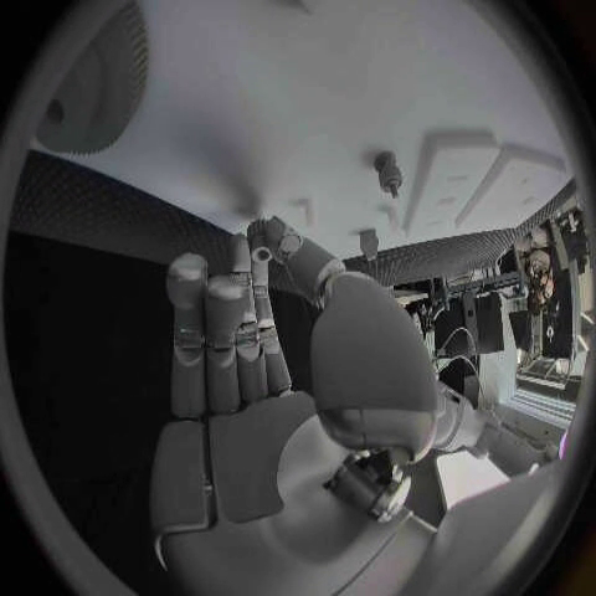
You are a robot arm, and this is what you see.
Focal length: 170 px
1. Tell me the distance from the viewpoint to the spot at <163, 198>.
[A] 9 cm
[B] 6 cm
[A] 9 cm
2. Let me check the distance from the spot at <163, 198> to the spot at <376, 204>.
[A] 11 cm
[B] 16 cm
[B] 16 cm
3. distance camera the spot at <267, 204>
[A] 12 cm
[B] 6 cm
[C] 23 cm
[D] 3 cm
[A] 12 cm
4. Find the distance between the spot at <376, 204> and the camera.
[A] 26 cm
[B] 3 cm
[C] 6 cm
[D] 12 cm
[D] 12 cm
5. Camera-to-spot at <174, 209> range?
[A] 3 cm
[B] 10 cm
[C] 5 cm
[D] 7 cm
[B] 10 cm
